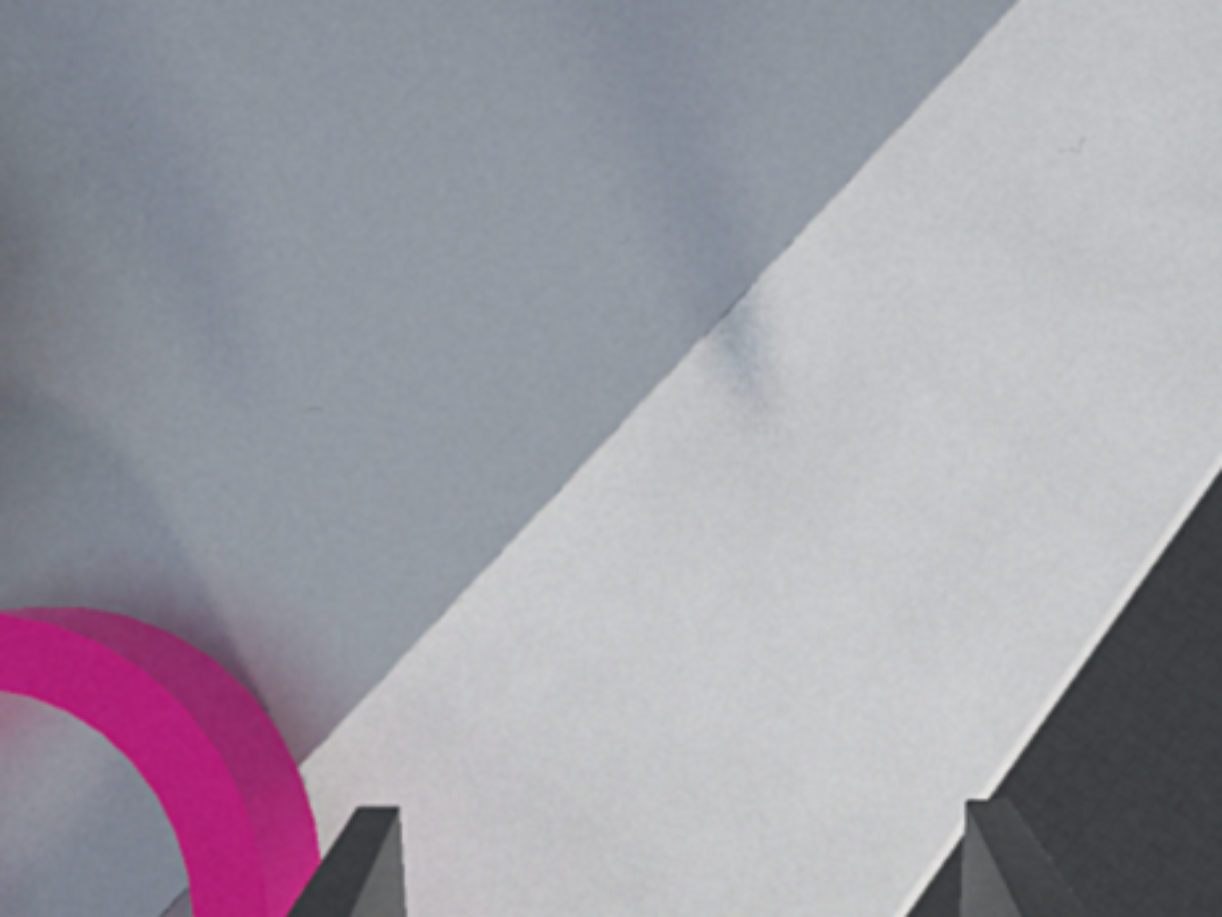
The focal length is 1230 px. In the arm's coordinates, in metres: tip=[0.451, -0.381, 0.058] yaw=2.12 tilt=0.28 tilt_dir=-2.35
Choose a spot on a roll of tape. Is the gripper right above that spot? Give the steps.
Roll of tape: pixel (185, 758)
Where the gripper would land: (702, 800)
Error right in the image ≈ -0.080 m
Error up in the image ≈ 0.013 m
Image right, in the arm's axes = (cos(yaw), sin(yaw)) = (cos(2.12), sin(2.12)) = (-0.522, 0.853)
Image up, in the arm's axes = (-sin(yaw), cos(yaw)) = (-0.853, -0.522)
Move = error right · image right + error up · image up = -0.080 · (-0.522, 0.853) + 0.013 · (-0.853, -0.522) = (0.031, -0.075) m
Target = tip + move = (0.451, -0.381) + (0.031, -0.075) = (0.482, -0.456) m
Length of the move = √(0.031² + (-0.075)²) = 0.081 m
Lined up (within 0.02 m)? 0.081 ≥ 0.02, so no
